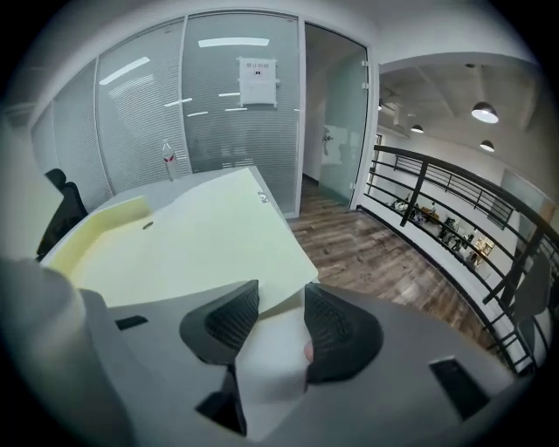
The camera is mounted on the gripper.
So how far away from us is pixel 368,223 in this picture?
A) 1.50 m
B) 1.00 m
A) 1.50 m
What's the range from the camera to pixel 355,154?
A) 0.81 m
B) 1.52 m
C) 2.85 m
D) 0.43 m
B) 1.52 m
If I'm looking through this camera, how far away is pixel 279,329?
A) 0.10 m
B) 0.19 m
A) 0.10 m
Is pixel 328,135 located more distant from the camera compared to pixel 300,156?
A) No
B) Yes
B) Yes
